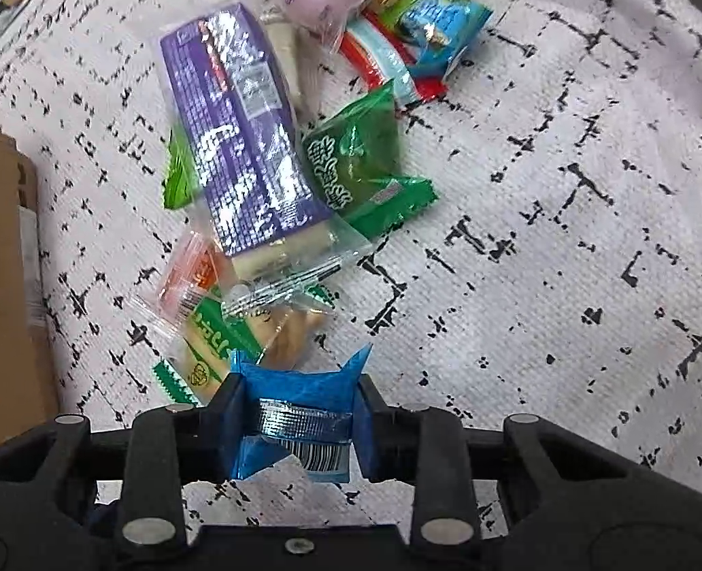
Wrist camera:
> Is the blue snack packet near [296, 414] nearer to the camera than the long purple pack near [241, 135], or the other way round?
The blue snack packet, I think.
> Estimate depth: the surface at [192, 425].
0.096 meters or so.
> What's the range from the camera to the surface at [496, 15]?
0.199 meters from the camera.
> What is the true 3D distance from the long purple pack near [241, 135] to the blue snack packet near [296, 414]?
Approximately 0.107 meters.
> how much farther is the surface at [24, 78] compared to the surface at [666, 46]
The surface at [24, 78] is farther by 0.128 meters.
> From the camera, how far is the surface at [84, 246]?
Roughly 0.252 meters from the viewpoint.
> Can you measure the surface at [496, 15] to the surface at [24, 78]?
Just about 0.312 meters.
